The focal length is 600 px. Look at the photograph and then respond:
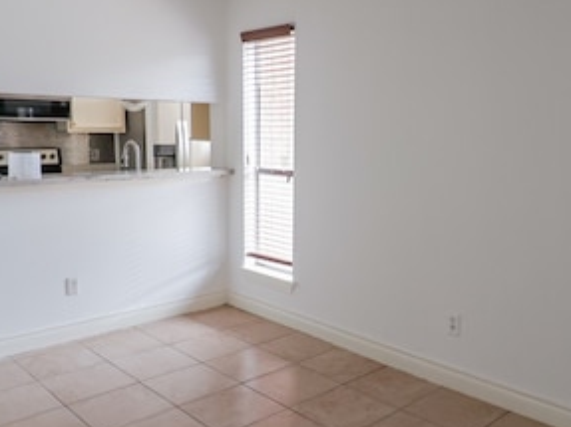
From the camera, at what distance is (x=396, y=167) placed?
3.48 metres

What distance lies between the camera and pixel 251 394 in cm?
331

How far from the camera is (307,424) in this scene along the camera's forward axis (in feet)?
9.74

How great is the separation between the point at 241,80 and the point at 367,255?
1731 mm

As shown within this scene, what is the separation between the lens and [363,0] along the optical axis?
3556 millimetres

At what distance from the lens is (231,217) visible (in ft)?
16.0

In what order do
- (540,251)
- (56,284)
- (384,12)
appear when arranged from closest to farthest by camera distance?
1. (540,251)
2. (384,12)
3. (56,284)

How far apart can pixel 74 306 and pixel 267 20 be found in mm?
2371

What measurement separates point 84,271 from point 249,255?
1230 millimetres

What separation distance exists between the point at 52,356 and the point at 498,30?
3.25 meters

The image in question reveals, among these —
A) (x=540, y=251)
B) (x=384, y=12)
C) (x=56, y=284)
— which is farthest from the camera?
(x=56, y=284)

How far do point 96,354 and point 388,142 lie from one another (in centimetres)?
228

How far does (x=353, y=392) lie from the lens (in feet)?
10.9

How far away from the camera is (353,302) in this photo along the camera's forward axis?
3.88m

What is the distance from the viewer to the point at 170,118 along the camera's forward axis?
4.48 meters

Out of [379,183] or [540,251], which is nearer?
[540,251]

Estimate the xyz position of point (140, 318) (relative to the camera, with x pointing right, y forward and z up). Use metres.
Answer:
(-1.04, 4.47, -0.77)

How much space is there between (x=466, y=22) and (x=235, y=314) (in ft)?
9.13

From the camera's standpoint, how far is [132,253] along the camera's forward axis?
14.4 feet

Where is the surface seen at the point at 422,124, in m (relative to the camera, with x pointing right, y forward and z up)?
(0.78, 3.31, 0.50)

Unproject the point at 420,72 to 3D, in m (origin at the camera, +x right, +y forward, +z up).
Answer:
(0.76, 3.28, 0.79)

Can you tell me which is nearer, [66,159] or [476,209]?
[476,209]
